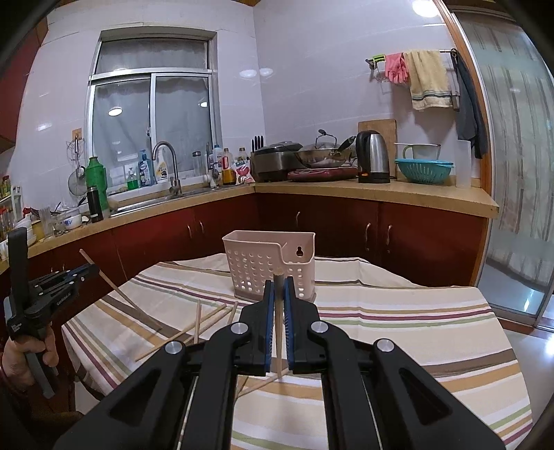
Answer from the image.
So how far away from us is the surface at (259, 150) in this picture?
~1.25 meters.
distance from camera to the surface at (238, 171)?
~1.39 meters.
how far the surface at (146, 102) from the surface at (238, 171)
~1.01 meters.
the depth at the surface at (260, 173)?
~1.29 meters.
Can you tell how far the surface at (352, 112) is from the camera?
~1.15 meters.
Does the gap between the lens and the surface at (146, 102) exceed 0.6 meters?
Yep.
